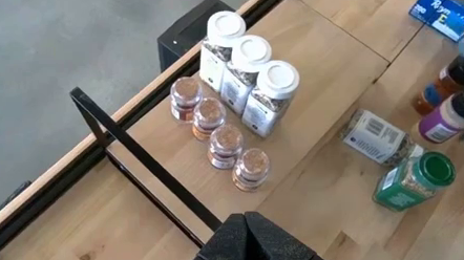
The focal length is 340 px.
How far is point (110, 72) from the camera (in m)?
1.57
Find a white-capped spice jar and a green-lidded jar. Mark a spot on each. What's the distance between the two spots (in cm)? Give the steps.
White-capped spice jar: at (277, 82), depth ≈ 37.2 cm
Green-lidded jar: at (424, 174), depth ≈ 39.2 cm
Gap in the image plane ≈ 20.3 cm
Depth gap = 39.2 - 37.2 = 2.0 cm
Total distance = √(gap in the image plane² + depth gap²) = √(20.3² + 2.0²) = 20.4 cm
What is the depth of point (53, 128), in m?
1.45
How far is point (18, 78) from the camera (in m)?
1.54
